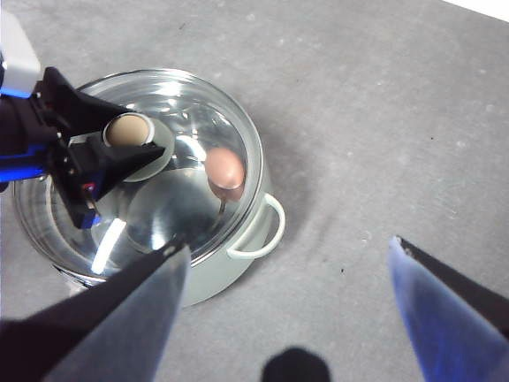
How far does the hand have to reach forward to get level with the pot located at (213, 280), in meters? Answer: Estimated 0.228 meters.
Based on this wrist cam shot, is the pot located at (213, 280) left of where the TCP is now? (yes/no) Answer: yes
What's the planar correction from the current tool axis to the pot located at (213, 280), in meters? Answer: Shift 0.078 meters to the left and 0.185 meters down.
